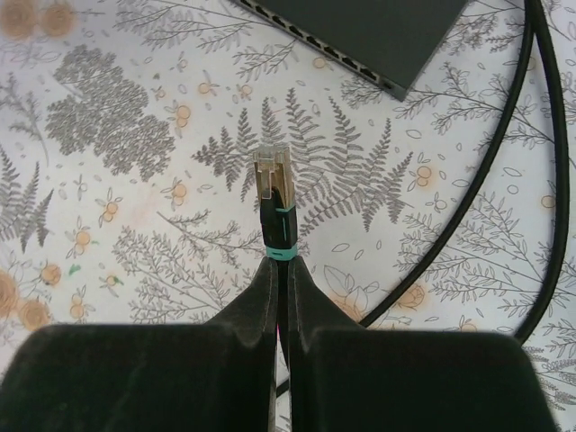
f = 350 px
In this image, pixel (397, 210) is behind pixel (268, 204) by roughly 4.4 inches.
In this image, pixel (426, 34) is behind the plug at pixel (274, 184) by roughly 3.4 inches.
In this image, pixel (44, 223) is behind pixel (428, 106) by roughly 2.3 inches.
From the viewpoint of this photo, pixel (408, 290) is 9.4 inches away.
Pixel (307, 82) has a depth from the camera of 9.9 inches.
